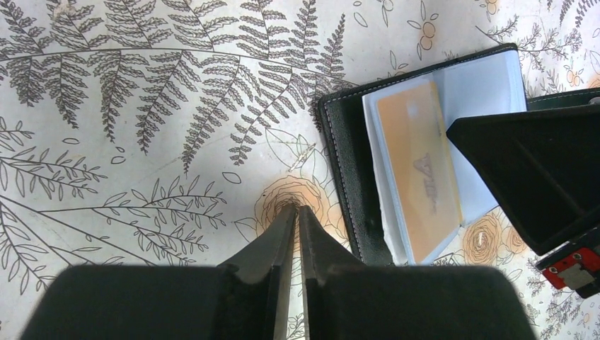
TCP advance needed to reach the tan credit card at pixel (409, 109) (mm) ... 49
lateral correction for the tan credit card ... right
